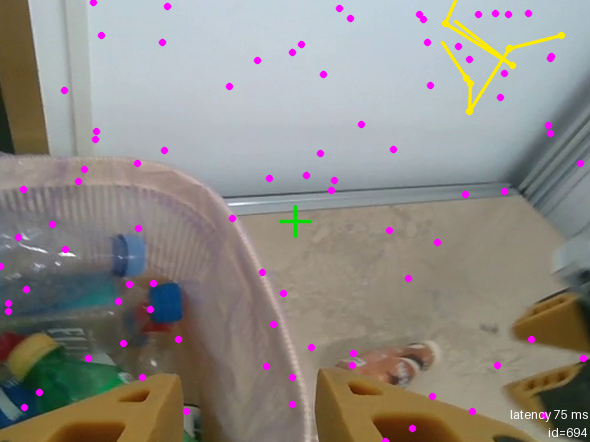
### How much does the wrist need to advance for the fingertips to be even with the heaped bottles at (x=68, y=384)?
12.5 cm

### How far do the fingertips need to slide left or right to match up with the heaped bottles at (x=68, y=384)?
left 10.6 cm

